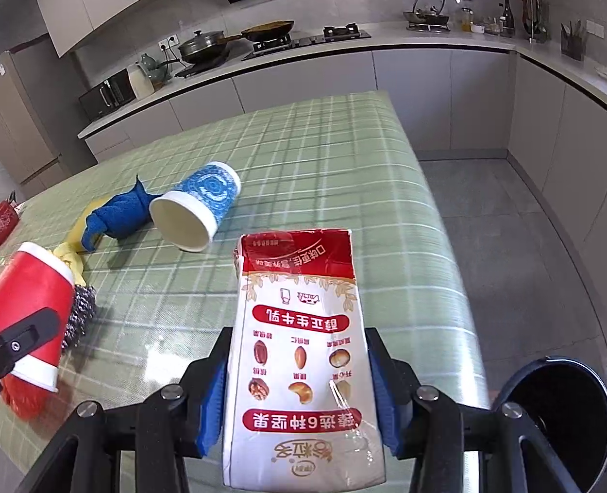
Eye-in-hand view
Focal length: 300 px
Which one is closer to the lens, the spot at pixel (338, 244) or the milk carton at (302, 360), in this image? Tell me briefly.
=> That's the milk carton at (302, 360).
What's the distance from my viewpoint to the table at (391, 214), in cm? Tell me briefly.
=> Roughly 26.5 cm.
Estimate how far the milk carton at (302, 360) lies from the spot at pixel (181, 255) in the physical scene. (Unit: cm) Tell me briefly.
=> 23.7 cm
Is the spot at pixel (181, 255) less than 60 cm from the camera?
=> yep
What's the depth to the spot at pixel (418, 383), in cm? Tell me briefly.
=> The depth is 7.8 cm.
What is the Euclidean distance between the blue cup at (196, 210) and the table at (391, 214), in cm? Tell me briefly.
=> About 17.7 cm apart.
